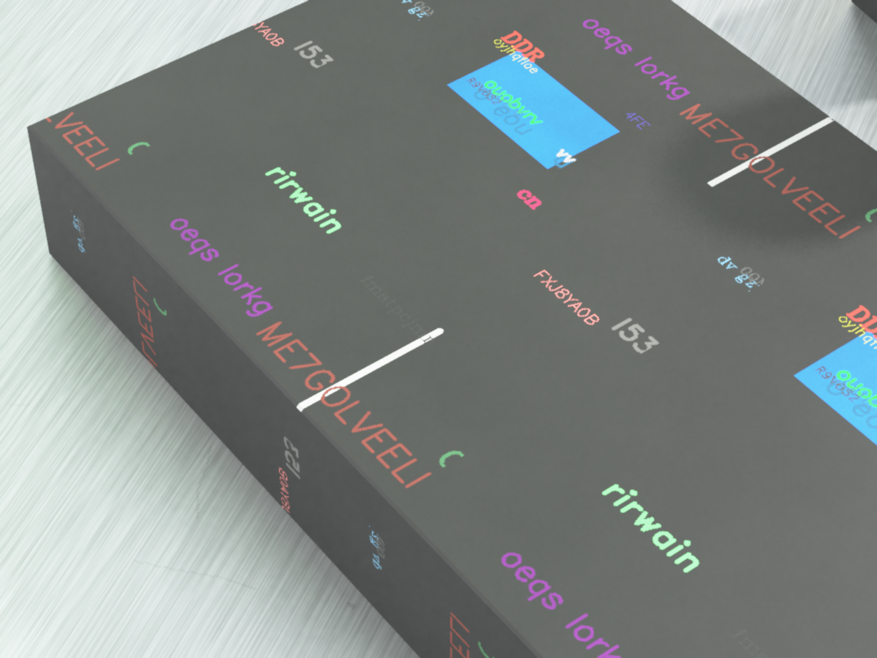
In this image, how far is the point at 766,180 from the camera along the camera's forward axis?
0.647 m

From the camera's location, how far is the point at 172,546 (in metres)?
0.621

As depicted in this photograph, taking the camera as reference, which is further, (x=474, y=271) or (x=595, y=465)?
(x=474, y=271)

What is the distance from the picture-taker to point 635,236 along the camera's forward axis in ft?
2.070

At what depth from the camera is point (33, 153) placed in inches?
26.45

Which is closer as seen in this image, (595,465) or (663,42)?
(595,465)

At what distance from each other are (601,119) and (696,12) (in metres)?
0.142

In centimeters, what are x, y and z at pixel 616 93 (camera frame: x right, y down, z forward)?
(5.4, -7.2, 67.5)

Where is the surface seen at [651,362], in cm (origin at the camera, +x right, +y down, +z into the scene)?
(5.7, 0.9, 59.6)

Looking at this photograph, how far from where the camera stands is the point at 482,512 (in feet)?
1.836

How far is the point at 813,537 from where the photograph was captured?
1.816ft

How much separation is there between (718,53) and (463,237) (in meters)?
0.116

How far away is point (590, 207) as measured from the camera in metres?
0.639

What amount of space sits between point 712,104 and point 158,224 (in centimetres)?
17.2

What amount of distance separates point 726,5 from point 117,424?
11.14 inches

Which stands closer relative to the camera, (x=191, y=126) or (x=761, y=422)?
(x=761, y=422)

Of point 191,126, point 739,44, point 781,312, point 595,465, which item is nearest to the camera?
point 595,465

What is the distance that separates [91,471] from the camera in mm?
641

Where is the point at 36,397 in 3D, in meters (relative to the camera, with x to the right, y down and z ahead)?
(-0.120, 0.020, 0.662)

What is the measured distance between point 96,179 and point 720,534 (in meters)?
0.217

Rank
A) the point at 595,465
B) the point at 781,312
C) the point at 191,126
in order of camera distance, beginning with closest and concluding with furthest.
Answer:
the point at 595,465 < the point at 781,312 < the point at 191,126

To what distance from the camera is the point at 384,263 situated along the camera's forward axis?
2.045ft
